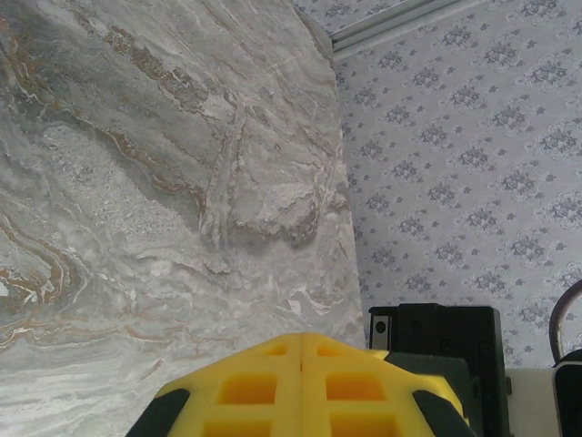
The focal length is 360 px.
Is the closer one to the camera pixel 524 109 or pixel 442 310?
pixel 442 310

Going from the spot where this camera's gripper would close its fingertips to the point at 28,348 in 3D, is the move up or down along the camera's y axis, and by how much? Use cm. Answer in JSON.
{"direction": "down", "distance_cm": 5.5}

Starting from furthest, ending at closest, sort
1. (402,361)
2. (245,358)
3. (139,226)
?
(139,226) > (402,361) > (245,358)

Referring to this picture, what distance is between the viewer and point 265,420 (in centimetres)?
5.7

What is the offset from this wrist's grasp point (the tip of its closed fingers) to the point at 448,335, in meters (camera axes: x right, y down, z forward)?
(0.063, 0.014, 0.056)

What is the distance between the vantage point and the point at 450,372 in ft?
0.39

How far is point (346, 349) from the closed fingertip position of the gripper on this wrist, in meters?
0.02

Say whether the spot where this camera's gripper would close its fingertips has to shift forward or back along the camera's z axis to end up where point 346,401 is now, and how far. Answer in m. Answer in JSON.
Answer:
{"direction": "back", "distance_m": 0.034}

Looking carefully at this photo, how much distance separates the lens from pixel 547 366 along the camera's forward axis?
1.900ft

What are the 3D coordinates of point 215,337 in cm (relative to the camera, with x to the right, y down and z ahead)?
(-8.7, 12.9, 39.0)

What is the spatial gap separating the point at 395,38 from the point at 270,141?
41.9cm

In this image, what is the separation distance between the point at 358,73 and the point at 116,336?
2.300 feet

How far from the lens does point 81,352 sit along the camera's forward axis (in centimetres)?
27.5

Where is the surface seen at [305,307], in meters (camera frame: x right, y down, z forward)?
(0.015, 0.134, 0.543)

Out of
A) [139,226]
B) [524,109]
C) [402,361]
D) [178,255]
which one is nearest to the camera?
[402,361]

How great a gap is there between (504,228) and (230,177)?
19.61 inches

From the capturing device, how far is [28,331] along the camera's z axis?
0.815 feet

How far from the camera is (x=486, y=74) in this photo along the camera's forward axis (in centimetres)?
64.6

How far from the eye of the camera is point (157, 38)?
36.9 centimetres

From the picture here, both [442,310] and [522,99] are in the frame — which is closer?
[442,310]

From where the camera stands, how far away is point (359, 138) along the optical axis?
782mm

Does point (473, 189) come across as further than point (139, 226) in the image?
Yes

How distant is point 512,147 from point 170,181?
58.1 cm

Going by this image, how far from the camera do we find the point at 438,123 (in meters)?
0.69

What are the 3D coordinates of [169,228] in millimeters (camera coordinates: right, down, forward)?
(-126, 10, 356)

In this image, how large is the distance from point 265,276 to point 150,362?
184 millimetres

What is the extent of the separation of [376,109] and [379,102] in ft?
0.05
